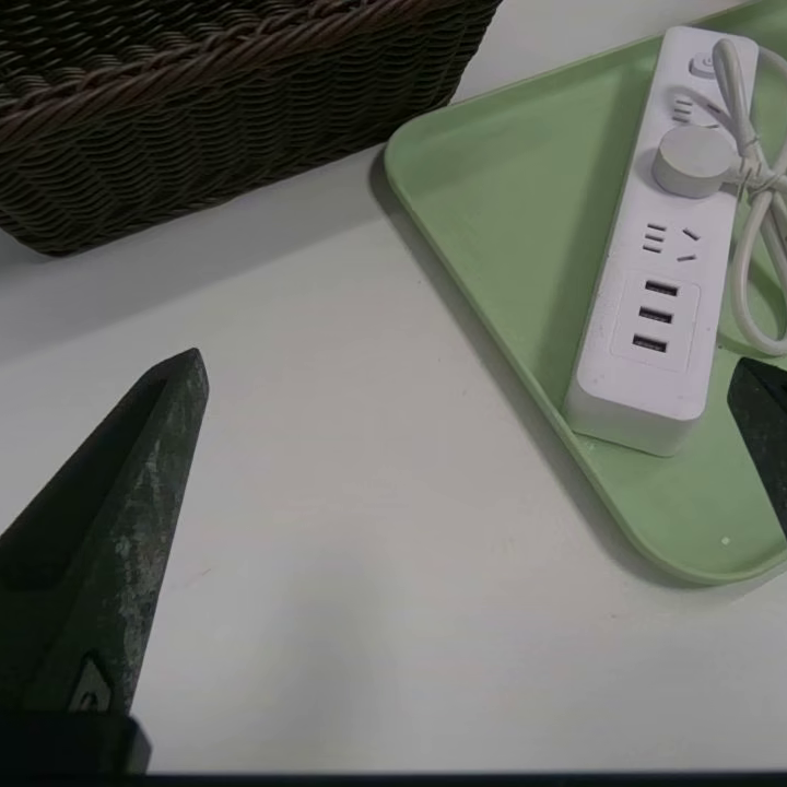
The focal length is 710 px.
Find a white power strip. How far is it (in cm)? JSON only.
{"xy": [637, 389], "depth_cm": 25.6}
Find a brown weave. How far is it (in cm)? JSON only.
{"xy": [89, 116], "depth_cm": 25.1}
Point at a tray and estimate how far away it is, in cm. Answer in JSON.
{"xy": [506, 165], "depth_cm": 35.9}
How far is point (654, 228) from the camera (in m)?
0.29
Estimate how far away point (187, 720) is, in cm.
23.6
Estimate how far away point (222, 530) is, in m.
0.27
